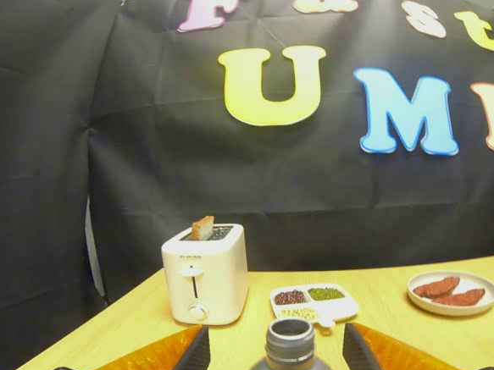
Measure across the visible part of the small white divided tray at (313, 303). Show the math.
True span ≈ 16.3 cm
Opposite edges: (272, 308), (358, 304)
Span in the image = √((358 − 272)² + (308 − 304)²) = 86 px
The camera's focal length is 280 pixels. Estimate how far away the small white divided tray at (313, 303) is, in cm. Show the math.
Distance = focal length × true span ÷ span in the image = 280 × 16.3 ÷ 86 = 53.1 cm
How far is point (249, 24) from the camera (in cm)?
69.5
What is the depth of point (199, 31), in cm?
69.8
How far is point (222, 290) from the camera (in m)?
0.414
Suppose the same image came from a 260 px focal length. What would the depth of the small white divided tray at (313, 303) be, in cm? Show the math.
Distance = focal length × true span ÷ span in the image = 260 × 16.3 ÷ 86 = 49.3 cm
